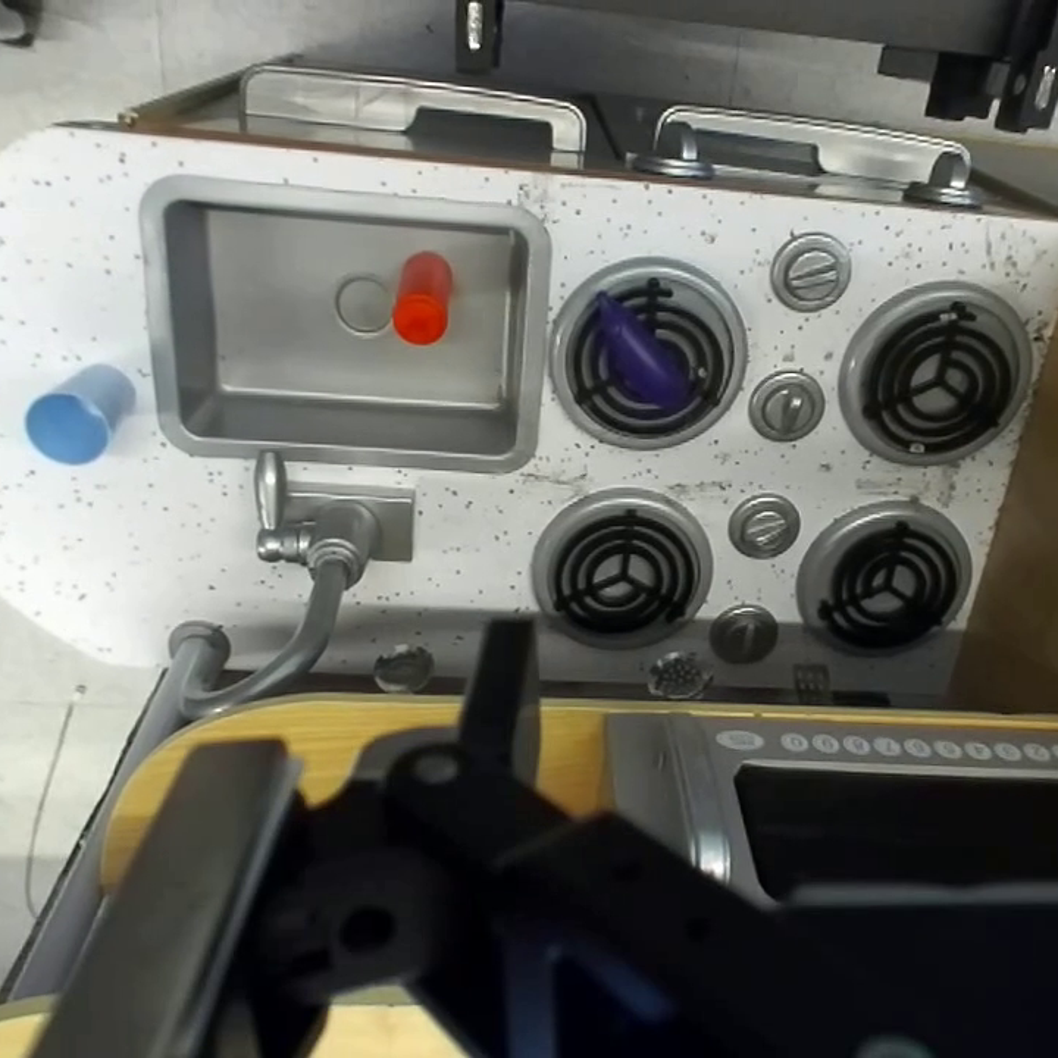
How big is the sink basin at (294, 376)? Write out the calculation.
Real span ~ 24.7 cm
Edges: (148, 313), (546, 336)
Span in pixels = sqrt((546 - 148)**2 + (336 - 313)**2) = 399 px
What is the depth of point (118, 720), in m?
1.464
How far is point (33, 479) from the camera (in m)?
0.720
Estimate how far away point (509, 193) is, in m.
0.664
